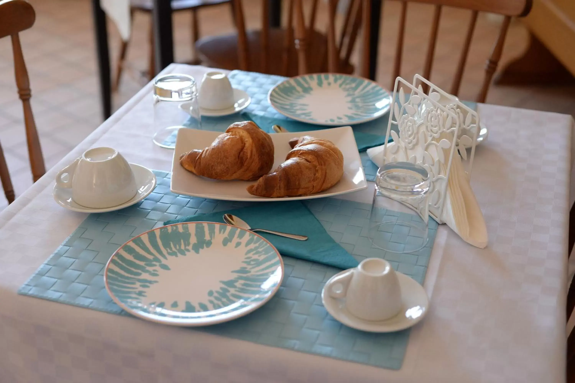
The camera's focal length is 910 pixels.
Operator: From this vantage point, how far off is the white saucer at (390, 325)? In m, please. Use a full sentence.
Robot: The range from the camera to the white saucer at (390, 325) is 0.960 meters.
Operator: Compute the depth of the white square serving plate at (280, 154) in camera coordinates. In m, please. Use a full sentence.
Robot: The white square serving plate at (280, 154) has a depth from the camera of 1.269 meters.
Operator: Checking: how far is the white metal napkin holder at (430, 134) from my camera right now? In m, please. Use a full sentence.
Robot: From the viewpoint of this photo, the white metal napkin holder at (430, 134) is 1.152 meters away.
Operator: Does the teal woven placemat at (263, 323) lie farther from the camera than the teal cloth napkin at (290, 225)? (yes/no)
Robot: no
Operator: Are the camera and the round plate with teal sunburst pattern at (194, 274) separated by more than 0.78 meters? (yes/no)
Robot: yes
